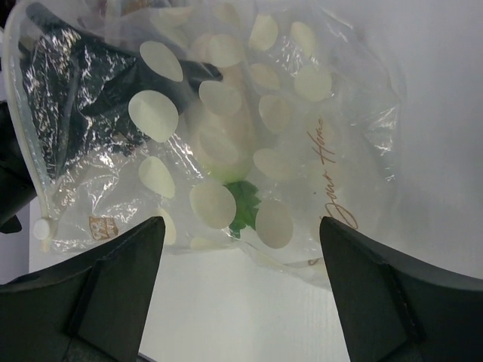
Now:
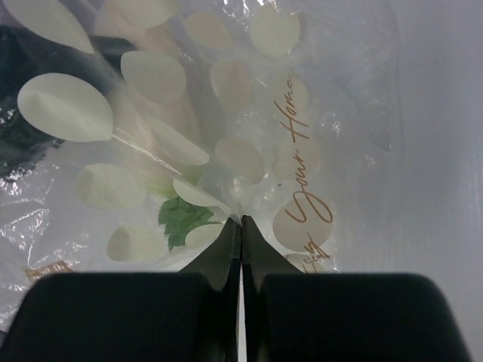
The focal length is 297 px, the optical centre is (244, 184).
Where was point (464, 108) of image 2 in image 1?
[467, 135]
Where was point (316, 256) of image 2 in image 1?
hidden
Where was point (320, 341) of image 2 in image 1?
on the gripper
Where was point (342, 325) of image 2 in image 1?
on the gripper
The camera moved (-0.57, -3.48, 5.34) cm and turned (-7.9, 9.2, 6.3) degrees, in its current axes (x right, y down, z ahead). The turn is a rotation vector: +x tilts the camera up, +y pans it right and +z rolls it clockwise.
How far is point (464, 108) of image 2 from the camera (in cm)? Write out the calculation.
Match in image 1: (467, 135)
Lens distortion: small
Corrected for the turn = (467, 135) rotated by (7.9, -9.2, -6.3) degrees = (398, 78)
Parallax in x = 398 - 464 = -66 px
Pixels from centre = 398 - 244 = 154 px
Depth = (focal length * move right - pixels from centre * move ahead) / parallax = (297 * (-0.57) - 154 * 5.34) / (-66) = (-169.29 - 822.36) / (-66) = -991.65 / (-66) = 15.0 cm
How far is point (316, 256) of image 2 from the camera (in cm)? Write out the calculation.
Match in image 1: hidden, so can't triangulate
Estimated depth: about 18.8 cm
